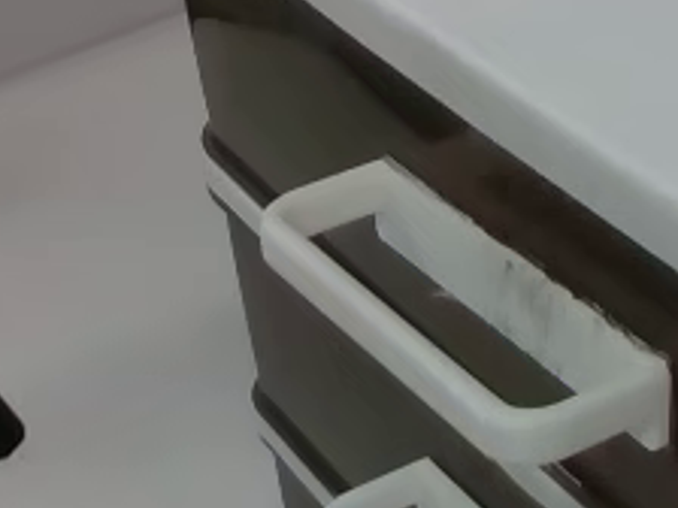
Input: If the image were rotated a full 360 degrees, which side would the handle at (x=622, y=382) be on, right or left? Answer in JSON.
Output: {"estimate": "right"}
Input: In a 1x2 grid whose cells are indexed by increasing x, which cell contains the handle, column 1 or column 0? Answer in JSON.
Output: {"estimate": "column 1"}
